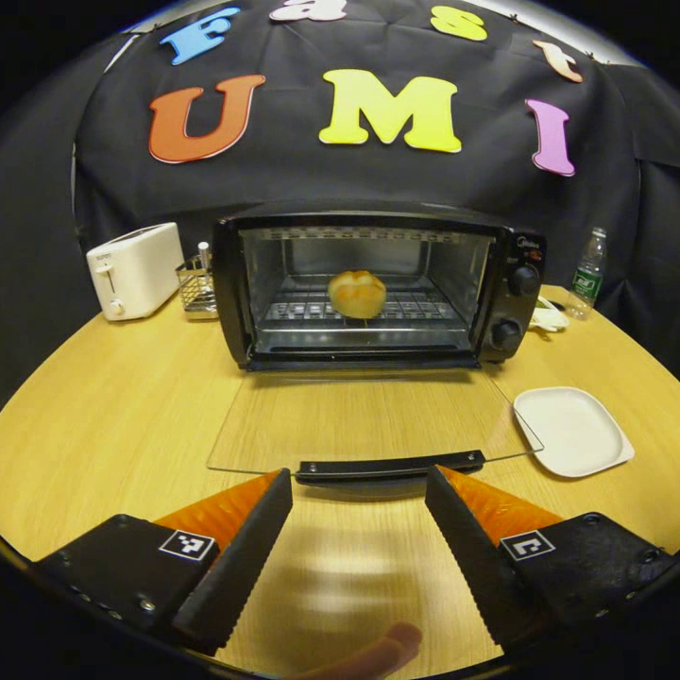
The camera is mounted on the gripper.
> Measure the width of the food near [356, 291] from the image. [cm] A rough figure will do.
Probably around 7cm.
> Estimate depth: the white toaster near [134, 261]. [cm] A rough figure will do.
The depth is 37cm.
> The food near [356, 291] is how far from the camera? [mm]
Its depth is about 344mm.
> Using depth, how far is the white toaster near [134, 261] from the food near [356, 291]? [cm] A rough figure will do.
Estimated: 38cm.
